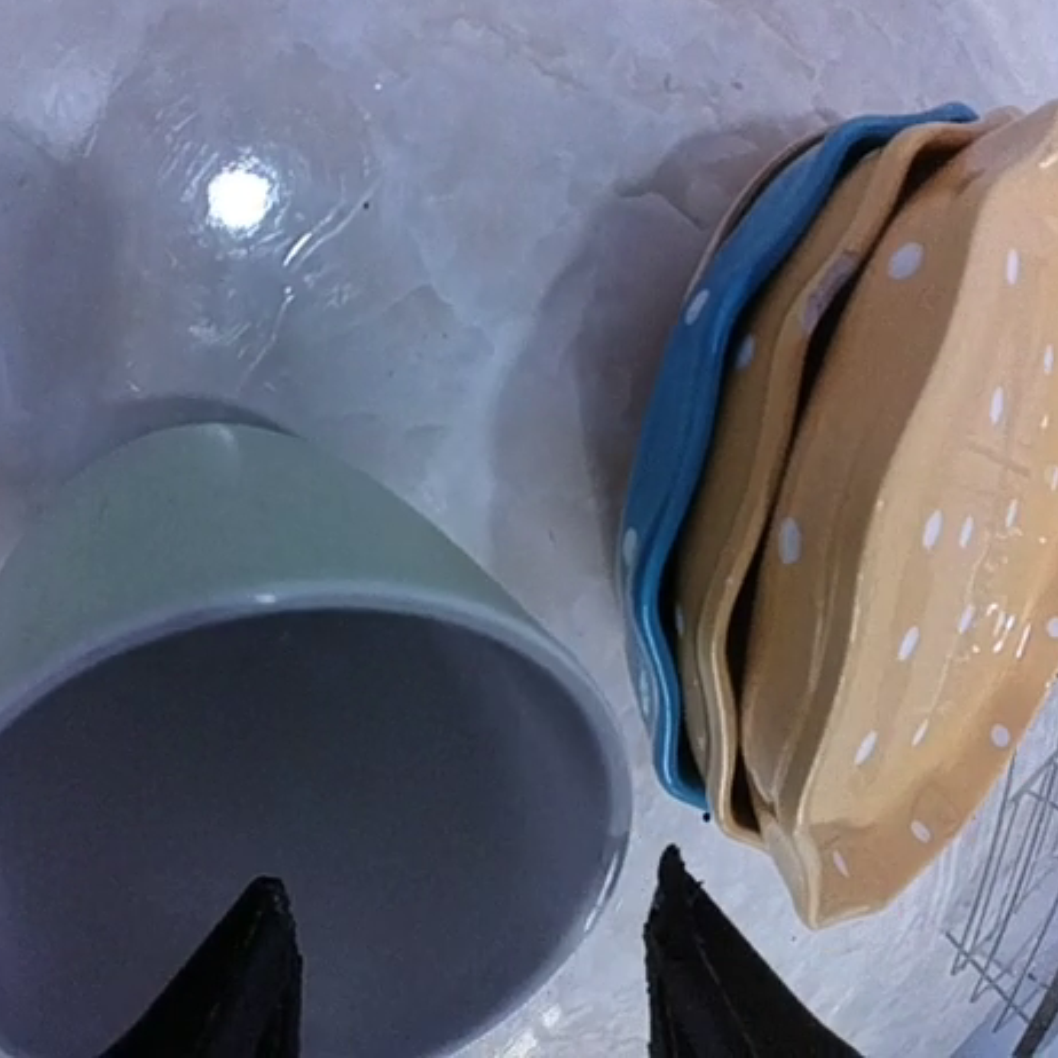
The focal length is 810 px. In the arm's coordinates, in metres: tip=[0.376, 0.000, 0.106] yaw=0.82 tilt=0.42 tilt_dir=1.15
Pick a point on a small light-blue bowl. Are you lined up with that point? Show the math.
Small light-blue bowl: pixel (683, 399)
Going straight down, the gripper lands at: (320, 658)
Gap right in the image ≈ 0.061 m
Gap up in the image ≈ 0.052 m
Image right, in the arm's axes = (cos(yaw), sin(yaw)) = (cos(0.82), sin(0.82)) = (0.682, 0.731)
Image up, in the arm's axes = (-sin(yaw), cos(yaw)) = (-0.731, 0.682)
Move = gap right × image right + gap up × image up = 0.061 × (0.682, 0.731) + 0.052 × (-0.731, 0.682) = (0.004, 0.080) m
New position = tip + move = (0.376, 0.000) + (0.004, 0.080) = (0.380, 0.080) m
Distance to move = √(0.004² + 0.080²) = 0.080 m
Lined up (within 0.02 m)? 0.080 ≥ 0.02, so no
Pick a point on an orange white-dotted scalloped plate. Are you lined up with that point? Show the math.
Orange white-dotted scalloped plate: pixel (940, 530)
Going straight down, the gripper lands at: (320, 658)
Gap right in the image ≈ 0.115 m
Gap up in the image ≈ 0.025 m
Image right, in the arm's axes = (cos(yaw), sin(yaw)) = (cos(0.82), sin(0.82)) = (0.682, 0.731)
Image up, in the arm's axes = (-sin(yaw), cos(yaw)) = (-0.731, 0.682)
Move = gap right × image right + gap up × image up = 0.115 × (0.682, 0.731) + 0.025 × (-0.731, 0.682) = (0.060, 0.101) m
New position = tip + move = (0.376, 0.000) + (0.060, 0.101) = (0.436, 0.101) m
Distance to move = √(0.060² + 0.101²) = 0.117 m
Lined up (within 0.02 m)? 0.117 ≥ 0.02, so no
